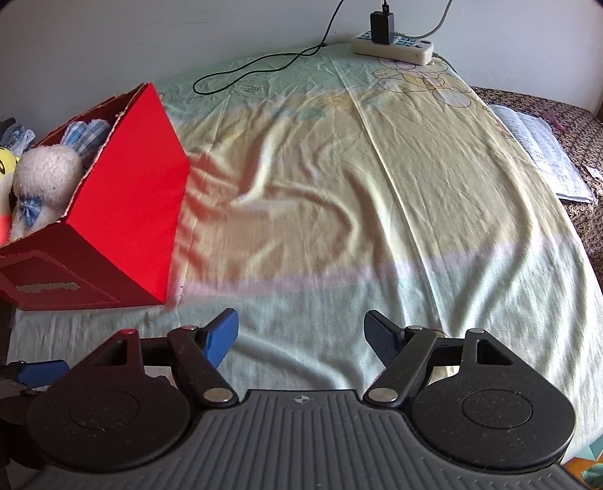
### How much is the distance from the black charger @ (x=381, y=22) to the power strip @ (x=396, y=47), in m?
~0.059 m

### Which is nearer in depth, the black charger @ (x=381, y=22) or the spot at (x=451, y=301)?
the spot at (x=451, y=301)

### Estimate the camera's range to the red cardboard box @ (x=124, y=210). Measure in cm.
~18.9 cm

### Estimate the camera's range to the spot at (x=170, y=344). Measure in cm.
~8.2 cm

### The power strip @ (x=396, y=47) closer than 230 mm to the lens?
no

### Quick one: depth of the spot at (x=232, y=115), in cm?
~39.0 cm

